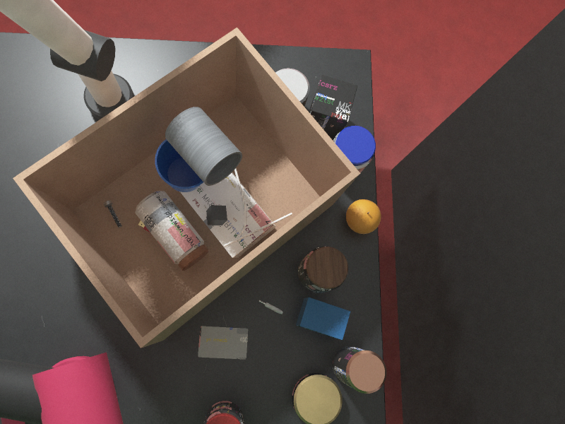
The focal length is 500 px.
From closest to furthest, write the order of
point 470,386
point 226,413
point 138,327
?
1. point 138,327
2. point 226,413
3. point 470,386

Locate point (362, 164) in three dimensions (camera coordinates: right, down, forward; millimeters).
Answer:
(140, -83, 869)

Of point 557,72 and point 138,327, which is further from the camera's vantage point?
point 557,72

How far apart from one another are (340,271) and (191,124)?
34.0 cm

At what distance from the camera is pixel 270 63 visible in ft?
3.329

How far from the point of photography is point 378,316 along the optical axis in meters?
0.931

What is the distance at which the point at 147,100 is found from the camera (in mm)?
761

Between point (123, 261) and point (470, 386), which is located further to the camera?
point (470, 386)

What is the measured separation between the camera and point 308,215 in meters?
0.736

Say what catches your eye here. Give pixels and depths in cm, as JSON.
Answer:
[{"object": "mug", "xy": [203, 145], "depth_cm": 71.0}, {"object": "box", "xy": [332, 104], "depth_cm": 86.7}, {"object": "block", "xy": [216, 215], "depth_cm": 83.2}, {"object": "card", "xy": [222, 343], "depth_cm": 89.5}]

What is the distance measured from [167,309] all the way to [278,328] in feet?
0.669

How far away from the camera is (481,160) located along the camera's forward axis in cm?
122.6

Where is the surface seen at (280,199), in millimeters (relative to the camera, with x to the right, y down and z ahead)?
(-3, -24, 956)

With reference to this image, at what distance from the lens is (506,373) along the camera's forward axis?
1.094 meters

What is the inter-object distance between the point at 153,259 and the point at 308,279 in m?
0.289

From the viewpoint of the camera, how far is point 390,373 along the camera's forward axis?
178.9 centimetres

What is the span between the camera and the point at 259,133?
97.9cm

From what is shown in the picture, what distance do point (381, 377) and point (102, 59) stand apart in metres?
0.662
